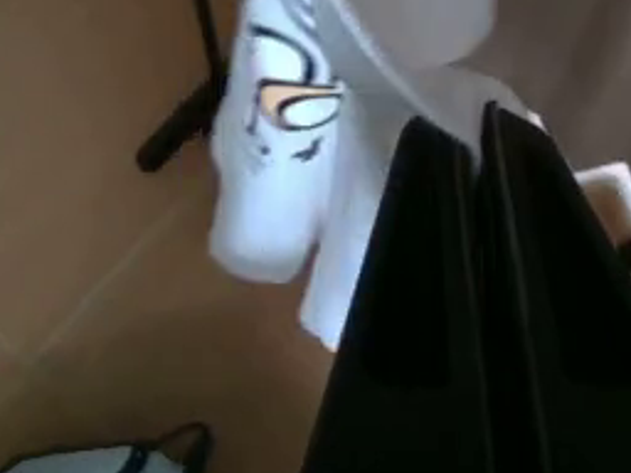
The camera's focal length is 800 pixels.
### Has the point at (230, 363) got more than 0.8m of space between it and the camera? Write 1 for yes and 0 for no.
1

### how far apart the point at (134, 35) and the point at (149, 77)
0.09m

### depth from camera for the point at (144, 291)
1.35m

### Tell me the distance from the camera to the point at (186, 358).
1.31m

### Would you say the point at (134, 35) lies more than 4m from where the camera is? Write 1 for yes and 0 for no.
0

